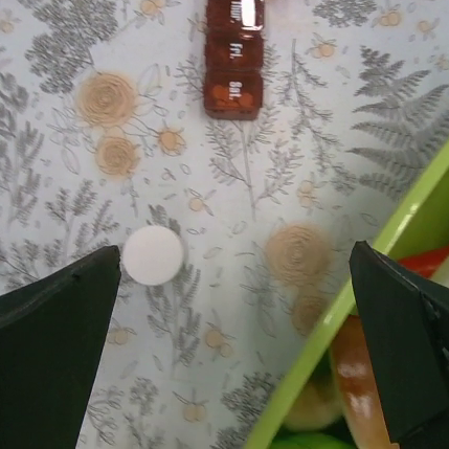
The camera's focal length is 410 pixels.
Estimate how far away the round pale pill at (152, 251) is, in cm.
25.7
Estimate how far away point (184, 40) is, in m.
0.298
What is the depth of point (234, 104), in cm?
26.8
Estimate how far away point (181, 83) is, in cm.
29.2
